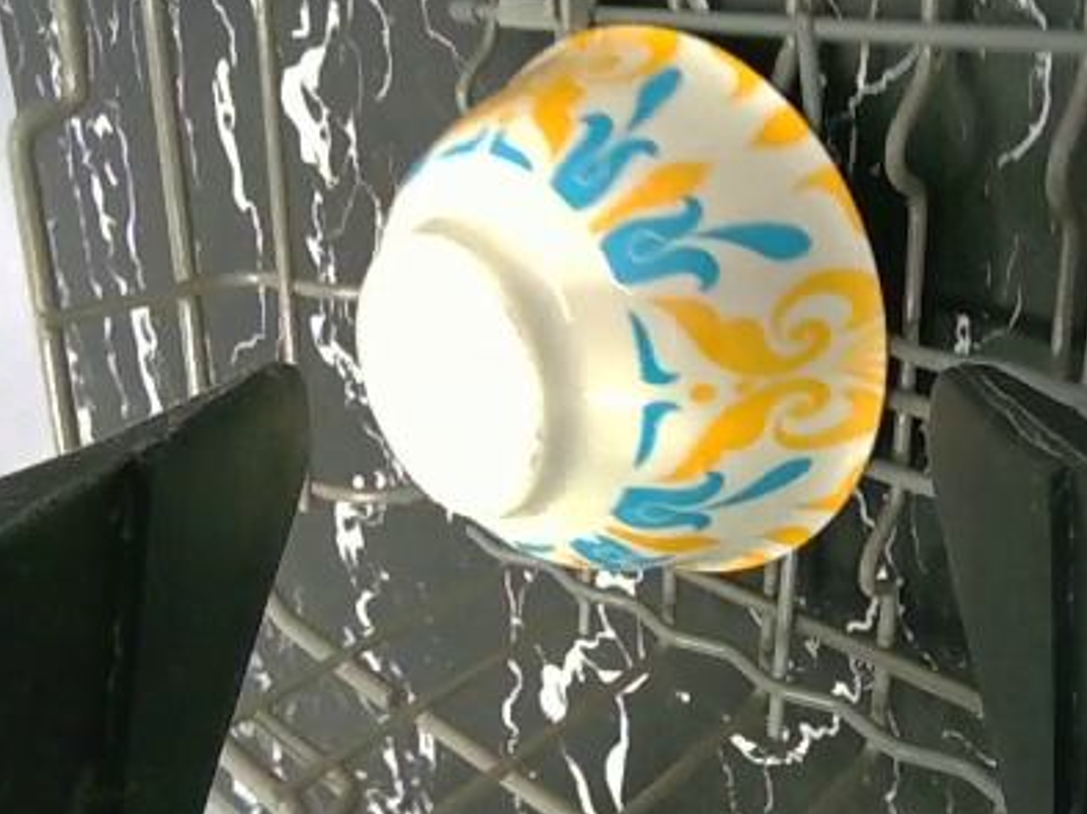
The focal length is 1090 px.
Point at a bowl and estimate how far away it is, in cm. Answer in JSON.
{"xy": [624, 304], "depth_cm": 18.2}
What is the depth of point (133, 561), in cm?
10.0
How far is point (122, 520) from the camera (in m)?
0.099
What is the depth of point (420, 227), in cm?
20.2
